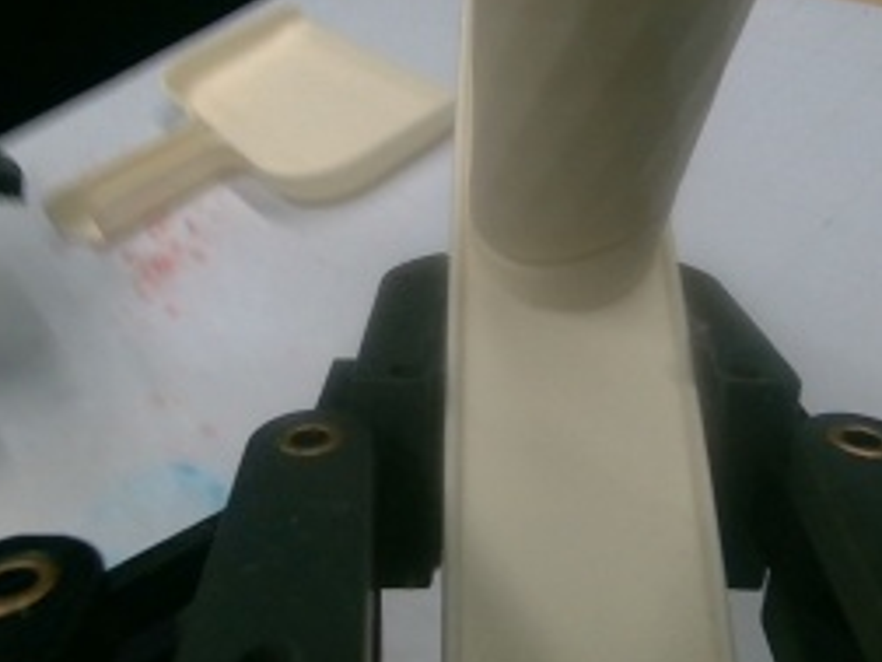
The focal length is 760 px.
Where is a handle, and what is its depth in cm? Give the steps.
Position in the image: (103, 208)
Edge pixels: (61, 230), (221, 143)
Apparent size = sqrt((221 - 61)^2 + (230 - 143)^2) = 182 px
Real size: about 8.2 cm
Distance from the camera = focal length * real size / apparent size = 760 * 8.2 / 182 = 34.2 cm
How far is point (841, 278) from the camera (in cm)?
26.0
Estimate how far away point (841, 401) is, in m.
0.228
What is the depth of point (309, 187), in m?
0.328
